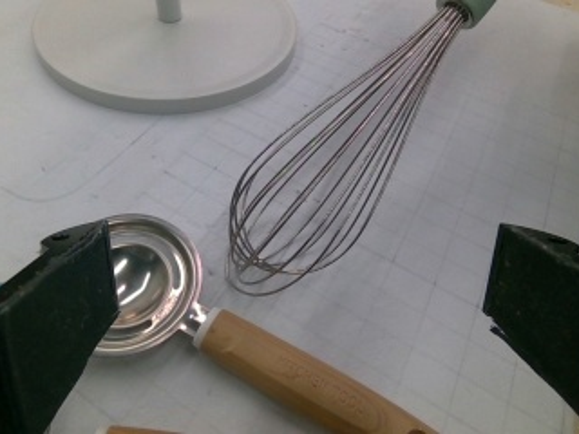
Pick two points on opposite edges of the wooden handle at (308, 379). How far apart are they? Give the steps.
True size ~ 2.3 cm
Edges: (291, 411), (319, 360)
Apparent size = sqrt((319 - 291)**2 + (411 - 360)**2) = 58 px
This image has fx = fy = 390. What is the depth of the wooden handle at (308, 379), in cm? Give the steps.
Distance from the camera = focal length * true size / apparent size = 390 * 2.3 / 58 = 15.5 cm
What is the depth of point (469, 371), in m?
0.185
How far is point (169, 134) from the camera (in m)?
0.259
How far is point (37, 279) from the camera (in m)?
0.067
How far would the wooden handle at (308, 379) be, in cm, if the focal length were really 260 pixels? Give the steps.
Distance from the camera = focal length * true size / apparent size = 260 * 2.3 / 58 = 10.3 cm
